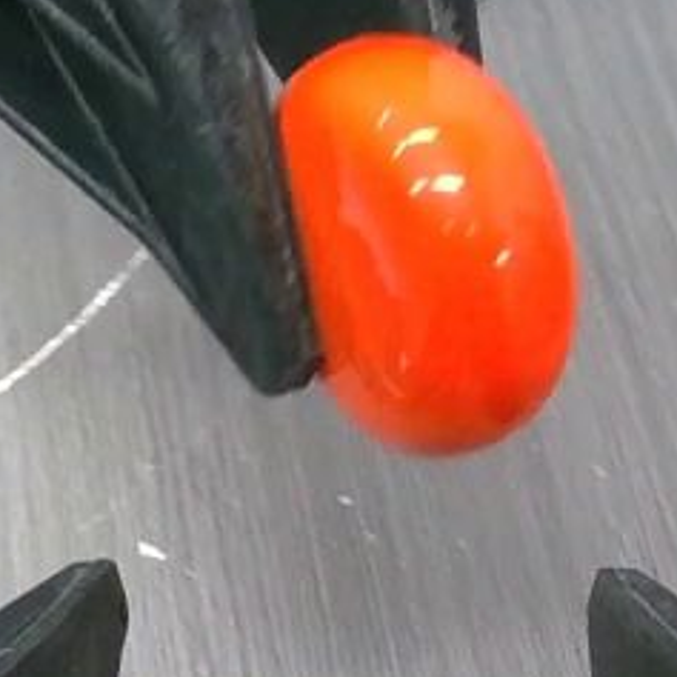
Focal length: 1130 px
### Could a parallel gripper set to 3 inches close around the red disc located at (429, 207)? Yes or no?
Yes.

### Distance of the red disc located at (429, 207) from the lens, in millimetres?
114 millimetres.

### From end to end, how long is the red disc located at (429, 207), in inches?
1.8 inches.

